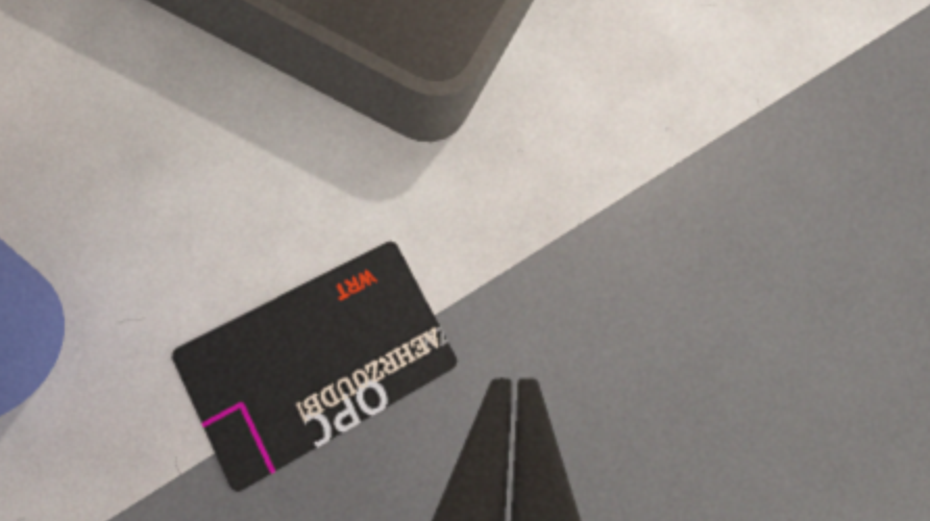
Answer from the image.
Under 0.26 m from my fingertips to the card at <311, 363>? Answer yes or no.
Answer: yes
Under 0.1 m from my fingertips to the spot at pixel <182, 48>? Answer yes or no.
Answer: no
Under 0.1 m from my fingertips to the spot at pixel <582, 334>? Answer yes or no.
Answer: no
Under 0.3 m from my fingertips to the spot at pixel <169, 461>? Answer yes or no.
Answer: yes
